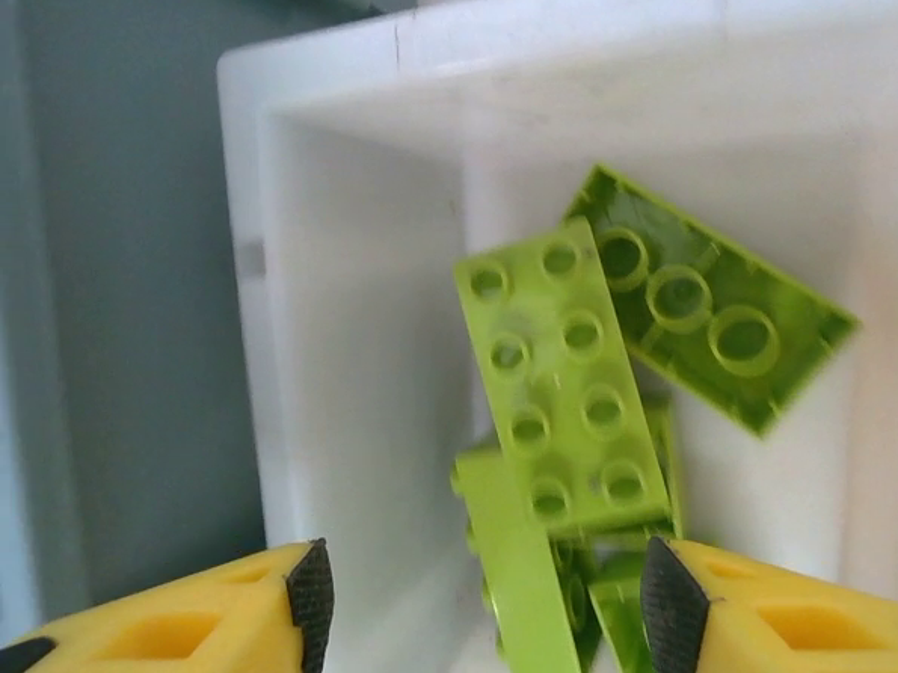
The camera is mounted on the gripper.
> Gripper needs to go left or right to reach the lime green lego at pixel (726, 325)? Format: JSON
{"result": "right"}
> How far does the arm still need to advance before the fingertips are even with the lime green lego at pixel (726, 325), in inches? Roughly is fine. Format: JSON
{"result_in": 2}
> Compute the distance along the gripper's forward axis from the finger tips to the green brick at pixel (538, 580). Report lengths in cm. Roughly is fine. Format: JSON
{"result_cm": 4}
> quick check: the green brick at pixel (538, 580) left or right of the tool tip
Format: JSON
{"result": "right"}
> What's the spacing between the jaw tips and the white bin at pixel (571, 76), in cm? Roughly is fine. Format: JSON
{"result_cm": 8}
